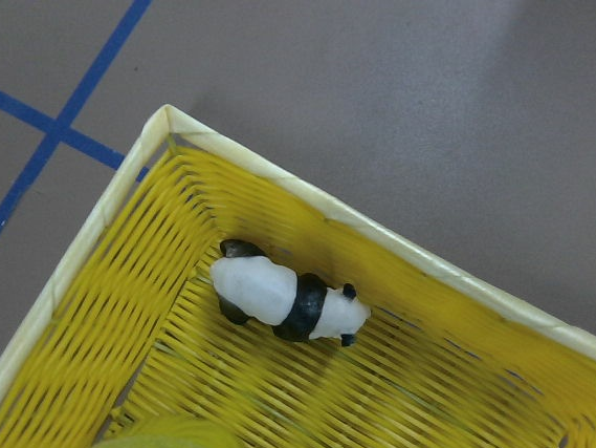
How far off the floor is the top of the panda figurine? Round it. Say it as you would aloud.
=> Five centimetres
